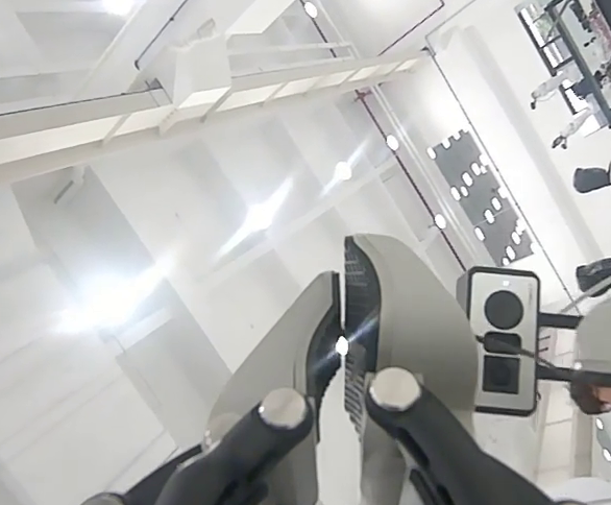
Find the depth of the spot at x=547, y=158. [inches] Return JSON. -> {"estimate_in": 235.8}
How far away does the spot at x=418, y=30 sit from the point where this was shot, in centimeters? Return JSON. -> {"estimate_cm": 630.4}
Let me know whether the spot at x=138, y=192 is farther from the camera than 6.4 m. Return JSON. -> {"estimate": false}
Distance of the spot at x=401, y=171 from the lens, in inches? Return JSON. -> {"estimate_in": 279.0}
